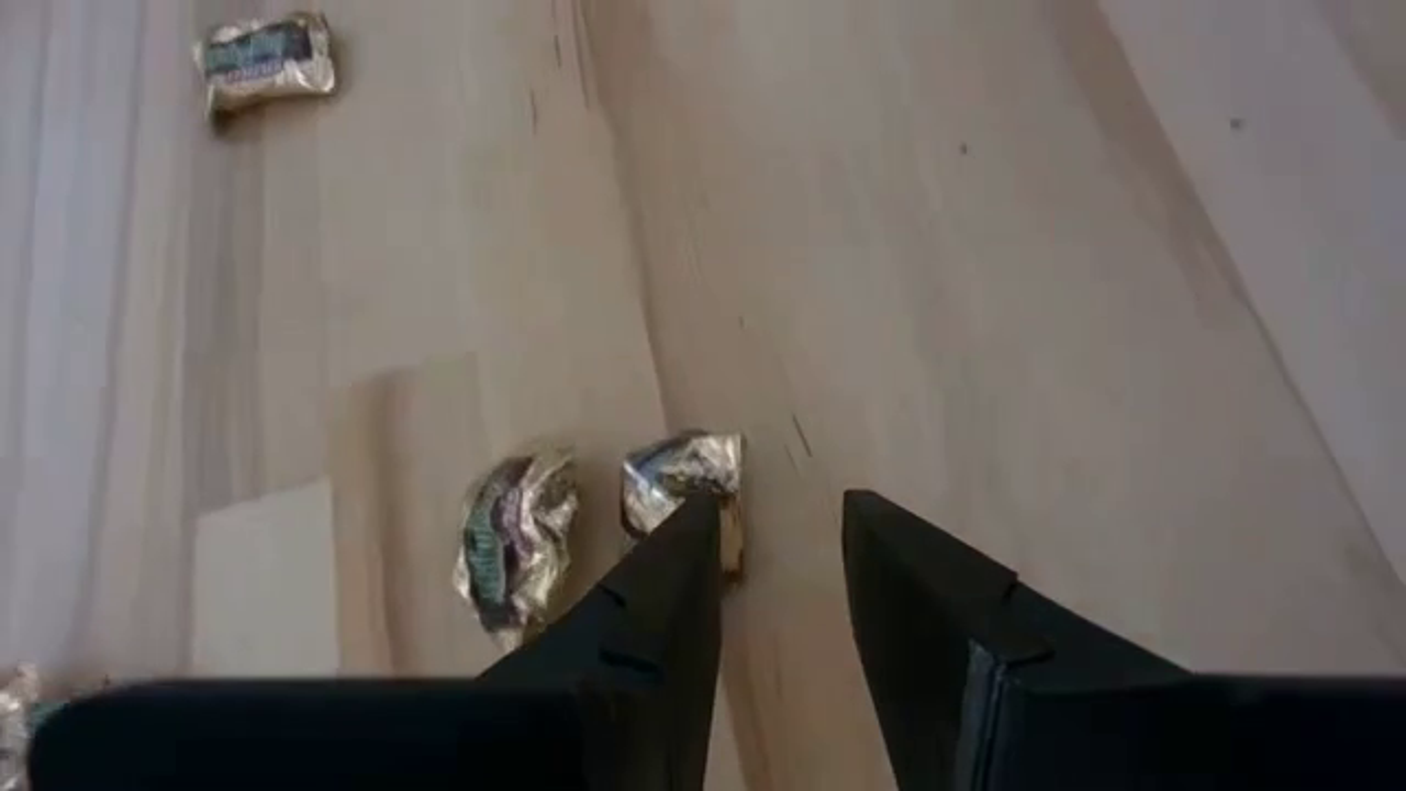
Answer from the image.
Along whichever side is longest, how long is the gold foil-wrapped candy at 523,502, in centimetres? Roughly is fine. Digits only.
4
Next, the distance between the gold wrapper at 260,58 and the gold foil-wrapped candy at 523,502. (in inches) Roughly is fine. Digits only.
7
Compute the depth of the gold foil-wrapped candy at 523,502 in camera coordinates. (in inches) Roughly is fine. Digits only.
6
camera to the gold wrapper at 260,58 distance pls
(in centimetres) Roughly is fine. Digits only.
23
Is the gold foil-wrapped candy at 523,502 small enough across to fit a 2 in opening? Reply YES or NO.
YES
